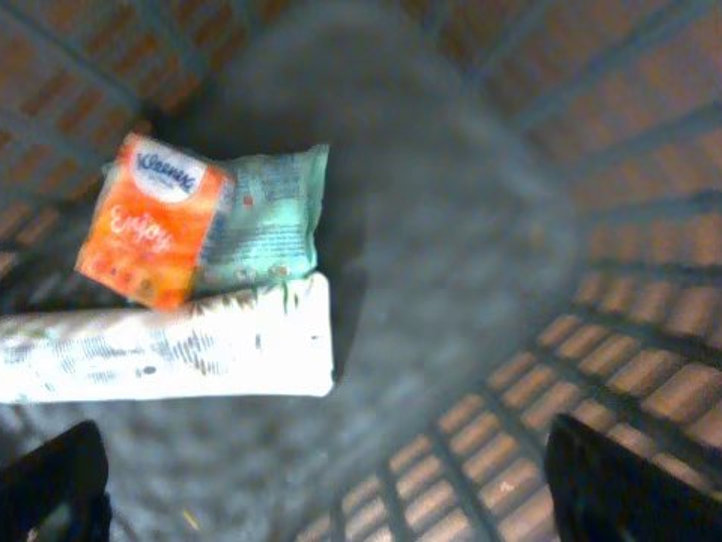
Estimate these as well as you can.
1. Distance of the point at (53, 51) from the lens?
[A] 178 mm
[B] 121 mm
A
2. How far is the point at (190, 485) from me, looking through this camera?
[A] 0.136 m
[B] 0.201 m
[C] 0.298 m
C
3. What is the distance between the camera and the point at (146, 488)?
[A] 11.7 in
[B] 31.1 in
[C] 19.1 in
A
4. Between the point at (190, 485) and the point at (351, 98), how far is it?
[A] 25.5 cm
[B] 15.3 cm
A
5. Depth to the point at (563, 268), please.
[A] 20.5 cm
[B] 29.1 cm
B
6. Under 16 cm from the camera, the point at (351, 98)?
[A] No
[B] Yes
A
